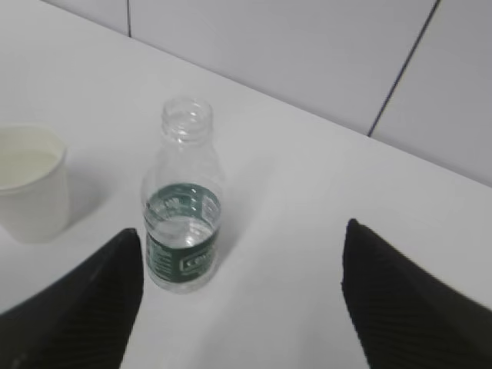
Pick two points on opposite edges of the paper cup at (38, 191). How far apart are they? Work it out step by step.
Real span ~ 10.2 cm
Edges: (38, 126), (38, 242)
Span in pixels = 242 - 126 = 116 px
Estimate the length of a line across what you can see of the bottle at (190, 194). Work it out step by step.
Real span ~ 5.5 cm
Edges: (142, 194), (222, 194)
Span in pixels = 222 - 142 = 80 px
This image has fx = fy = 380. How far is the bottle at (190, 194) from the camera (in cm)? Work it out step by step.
Depth = focal length * real span / span in pixels = 380 * 5.5 / 80 = 26.1 cm
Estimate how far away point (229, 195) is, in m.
0.41
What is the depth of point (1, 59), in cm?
53.2
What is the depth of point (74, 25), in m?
0.62
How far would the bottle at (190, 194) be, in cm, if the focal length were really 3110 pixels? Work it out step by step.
Depth = focal length * real span / span in pixels = 3110 * 5.5 / 80 = 213.8 cm
